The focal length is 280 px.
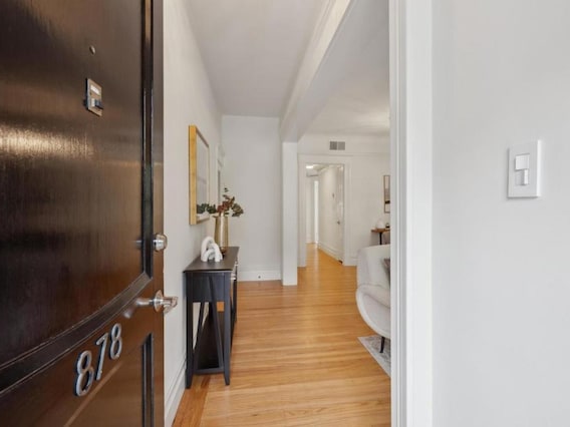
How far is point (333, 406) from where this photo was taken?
5.45 ft

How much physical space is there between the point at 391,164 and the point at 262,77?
259 cm

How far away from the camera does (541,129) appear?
0.52 meters

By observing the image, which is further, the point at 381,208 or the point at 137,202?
the point at 381,208

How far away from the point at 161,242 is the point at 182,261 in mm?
1060

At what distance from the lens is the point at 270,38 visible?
2.31 metres

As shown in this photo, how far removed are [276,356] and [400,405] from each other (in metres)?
1.55

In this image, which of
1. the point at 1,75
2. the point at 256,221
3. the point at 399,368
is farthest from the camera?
the point at 256,221

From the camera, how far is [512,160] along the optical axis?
0.58 m

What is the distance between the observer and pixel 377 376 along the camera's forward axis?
76.3 inches

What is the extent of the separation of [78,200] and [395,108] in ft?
2.84

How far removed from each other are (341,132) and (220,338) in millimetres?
4289

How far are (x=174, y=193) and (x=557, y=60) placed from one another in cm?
170

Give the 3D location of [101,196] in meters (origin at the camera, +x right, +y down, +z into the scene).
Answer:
(-0.39, -0.04, 0.61)

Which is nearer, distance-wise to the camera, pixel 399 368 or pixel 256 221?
pixel 399 368

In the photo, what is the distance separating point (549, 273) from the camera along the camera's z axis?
0.51 m

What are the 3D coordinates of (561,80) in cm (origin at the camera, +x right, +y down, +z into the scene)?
(51, -24, 49)

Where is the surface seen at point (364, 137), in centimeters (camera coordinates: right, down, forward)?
(160, -150, 545)

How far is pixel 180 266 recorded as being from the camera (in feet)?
6.06

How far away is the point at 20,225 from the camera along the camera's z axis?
408mm

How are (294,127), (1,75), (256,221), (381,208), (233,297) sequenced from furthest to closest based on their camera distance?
(381,208) > (256,221) > (294,127) > (233,297) > (1,75)

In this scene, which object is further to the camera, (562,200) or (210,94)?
(210,94)

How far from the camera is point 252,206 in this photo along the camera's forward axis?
15.1 ft
